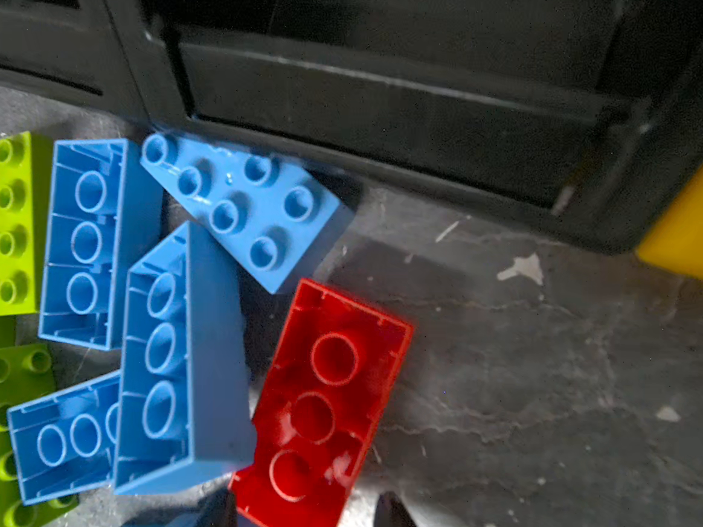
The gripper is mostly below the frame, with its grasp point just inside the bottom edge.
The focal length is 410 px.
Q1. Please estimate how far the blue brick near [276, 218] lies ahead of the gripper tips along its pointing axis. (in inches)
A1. About 1.9 in along the axis.

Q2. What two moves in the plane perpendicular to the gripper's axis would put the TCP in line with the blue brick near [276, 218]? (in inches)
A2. It's 0.3 in to the left and 2.0 in up in the gripper's frame.

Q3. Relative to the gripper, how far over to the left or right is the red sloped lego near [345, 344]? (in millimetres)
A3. I'd say 12 mm to the right.

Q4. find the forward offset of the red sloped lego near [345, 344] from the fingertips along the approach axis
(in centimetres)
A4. Roughly 2.8 cm ahead of the tips.

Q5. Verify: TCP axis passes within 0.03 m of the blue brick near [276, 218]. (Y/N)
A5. N.

